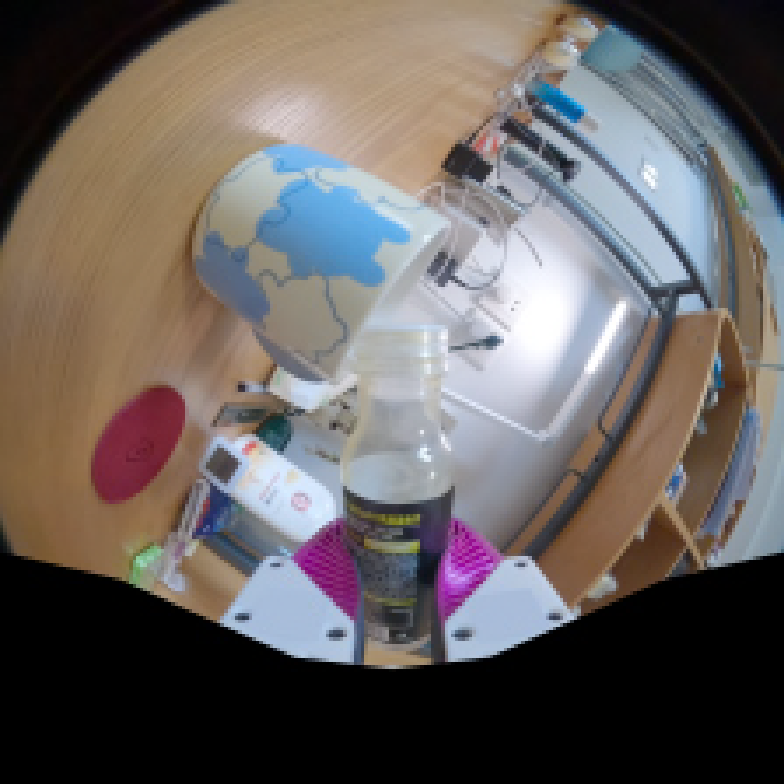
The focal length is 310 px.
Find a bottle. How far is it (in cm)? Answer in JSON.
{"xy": [397, 460], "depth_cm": 9.5}
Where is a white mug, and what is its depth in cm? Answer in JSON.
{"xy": [313, 250], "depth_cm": 8.0}
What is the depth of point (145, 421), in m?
0.124
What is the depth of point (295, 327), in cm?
9.3
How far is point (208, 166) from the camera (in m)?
0.068
